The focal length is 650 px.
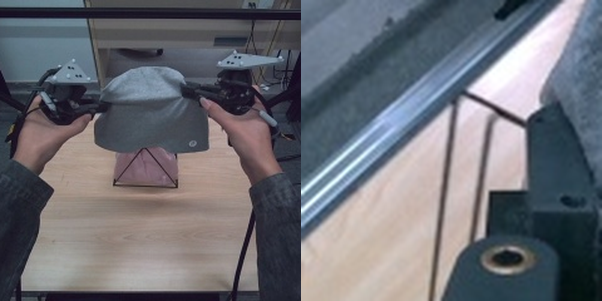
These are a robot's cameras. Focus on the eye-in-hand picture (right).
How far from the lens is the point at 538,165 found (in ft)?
0.30

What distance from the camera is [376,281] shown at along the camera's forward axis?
0.50 meters

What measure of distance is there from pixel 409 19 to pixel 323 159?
1.464ft

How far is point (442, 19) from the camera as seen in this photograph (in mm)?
1614

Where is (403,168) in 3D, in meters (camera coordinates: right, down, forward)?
(-0.039, 0.015, 0.561)

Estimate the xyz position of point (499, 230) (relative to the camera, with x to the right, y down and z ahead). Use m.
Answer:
(0.007, 0.011, 0.089)

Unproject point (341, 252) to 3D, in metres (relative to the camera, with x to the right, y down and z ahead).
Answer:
(-0.084, 0.079, 0.526)

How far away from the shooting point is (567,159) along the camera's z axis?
92mm

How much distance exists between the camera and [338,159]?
1.41 metres

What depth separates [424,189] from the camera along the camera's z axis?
54.1 cm

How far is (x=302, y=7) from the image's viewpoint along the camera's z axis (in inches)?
70.64

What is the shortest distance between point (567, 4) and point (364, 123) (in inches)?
34.80

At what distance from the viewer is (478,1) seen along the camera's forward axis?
63.70 inches

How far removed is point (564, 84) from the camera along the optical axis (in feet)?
0.31
